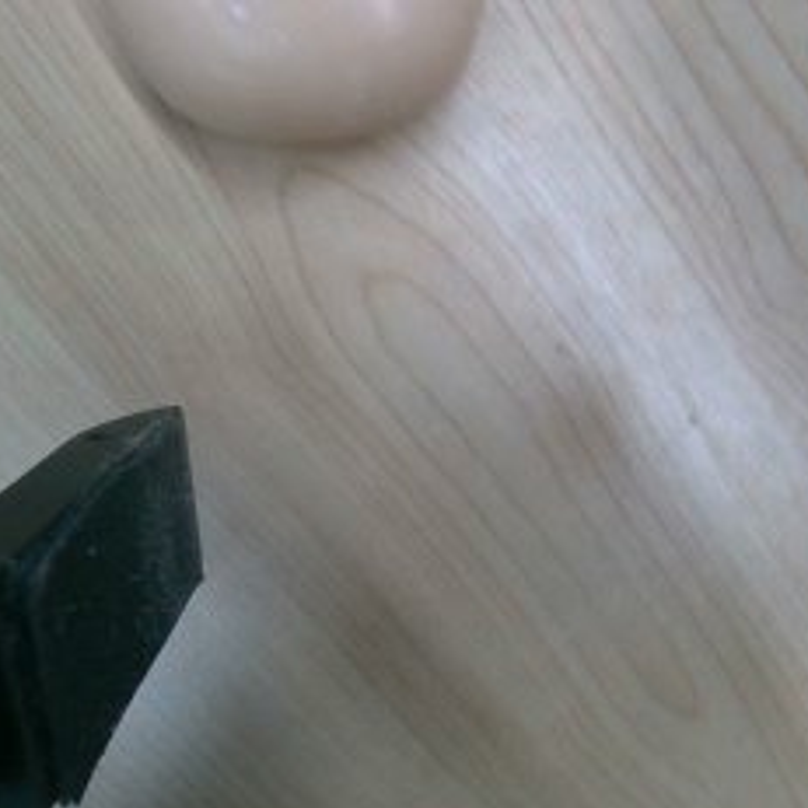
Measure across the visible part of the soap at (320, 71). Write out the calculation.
Real size ≈ 4.8 cm
Endpoints: (141, 71), (459, 71)
Apparent size = 459 − 141 = 318 px
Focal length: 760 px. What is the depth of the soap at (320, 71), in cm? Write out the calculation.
Distance from the camera = focal length × real size ÷ apparent size = 760 × 4.8 ÷ 318 = 11.5 cm
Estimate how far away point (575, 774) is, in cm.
14.7
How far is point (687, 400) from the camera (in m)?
0.139
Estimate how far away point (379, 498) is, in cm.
13.4
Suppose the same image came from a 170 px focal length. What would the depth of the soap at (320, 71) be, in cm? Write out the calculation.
Distance from the camera = focal length × real size ÷ apparent size = 170 × 4.8 ÷ 318 = 2.6 cm
